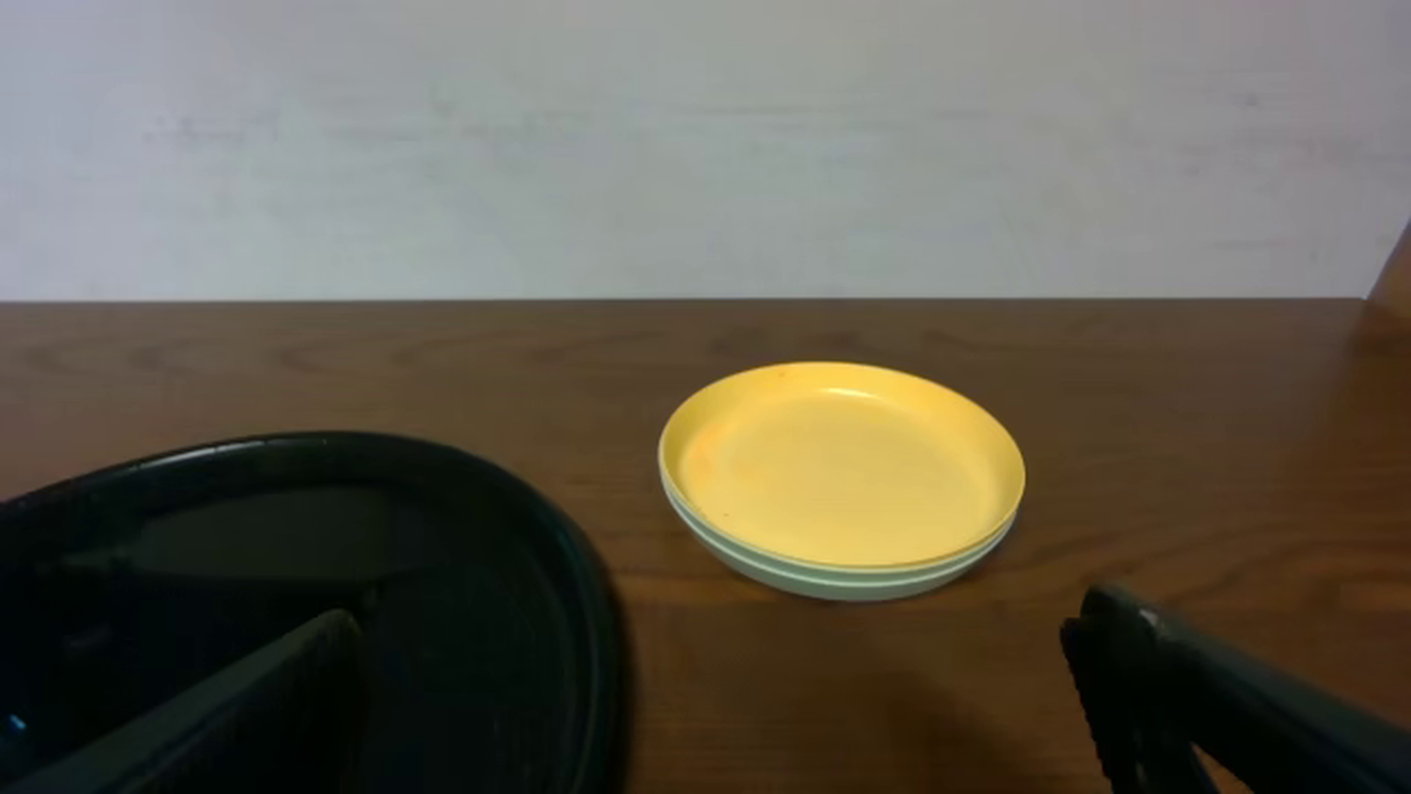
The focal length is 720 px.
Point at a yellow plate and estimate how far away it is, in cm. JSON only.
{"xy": [841, 464], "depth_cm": 39.9}
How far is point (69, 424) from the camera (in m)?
0.452
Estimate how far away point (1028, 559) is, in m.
0.345
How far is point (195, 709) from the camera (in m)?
0.068
